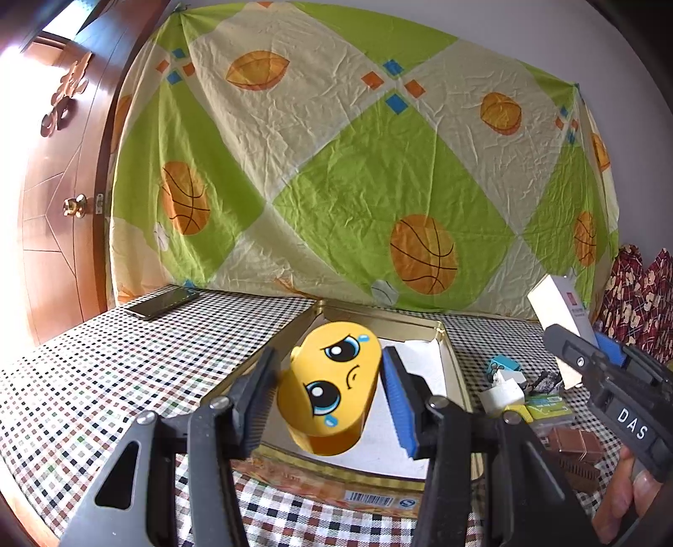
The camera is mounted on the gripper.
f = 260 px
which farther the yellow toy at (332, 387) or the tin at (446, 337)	The tin
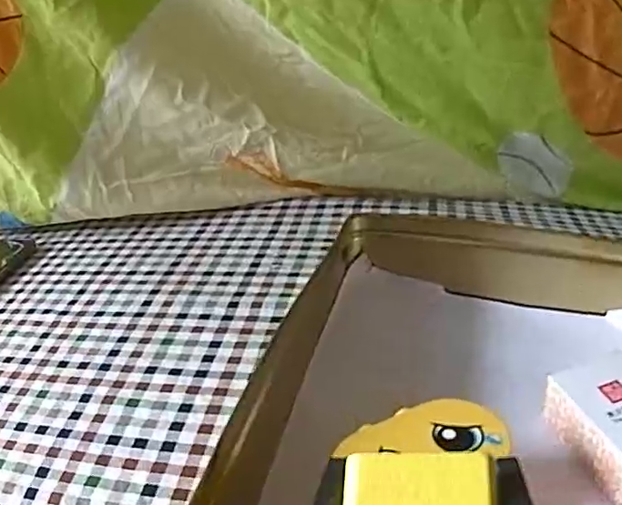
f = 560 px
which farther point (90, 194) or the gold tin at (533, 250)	Point (90, 194)
